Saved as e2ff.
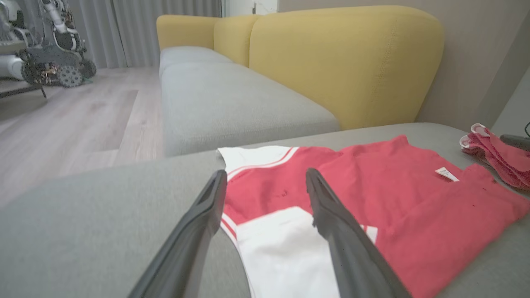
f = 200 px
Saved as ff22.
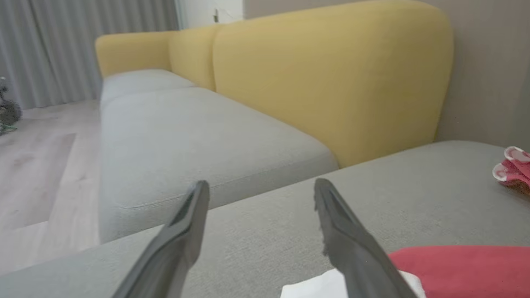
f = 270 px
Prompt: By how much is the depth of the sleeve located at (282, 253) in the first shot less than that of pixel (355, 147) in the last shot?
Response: 50.6 centimetres

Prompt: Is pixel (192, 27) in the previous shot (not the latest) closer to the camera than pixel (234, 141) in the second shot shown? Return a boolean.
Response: false

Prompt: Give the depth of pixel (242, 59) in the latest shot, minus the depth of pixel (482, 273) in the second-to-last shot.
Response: 97.5 centimetres

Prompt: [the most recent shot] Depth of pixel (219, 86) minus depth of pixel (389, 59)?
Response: around 87.7 centimetres

